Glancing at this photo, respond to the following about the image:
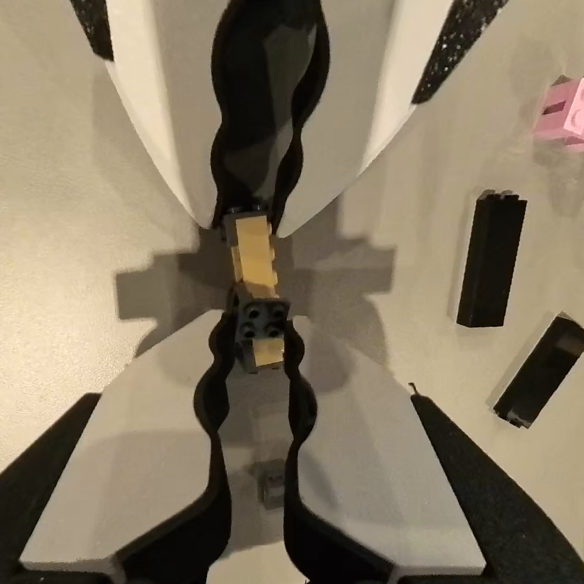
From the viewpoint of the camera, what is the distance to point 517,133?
182 millimetres

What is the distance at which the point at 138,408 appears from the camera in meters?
0.085

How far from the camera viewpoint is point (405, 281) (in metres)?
0.178

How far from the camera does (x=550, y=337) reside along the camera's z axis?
0.201 m

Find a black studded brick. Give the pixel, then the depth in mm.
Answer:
(261, 317), 137 mm

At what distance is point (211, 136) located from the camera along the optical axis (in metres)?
0.113

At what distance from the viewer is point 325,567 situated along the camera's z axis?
2.59 inches

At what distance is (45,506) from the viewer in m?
0.062

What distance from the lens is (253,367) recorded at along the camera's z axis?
0.484 feet
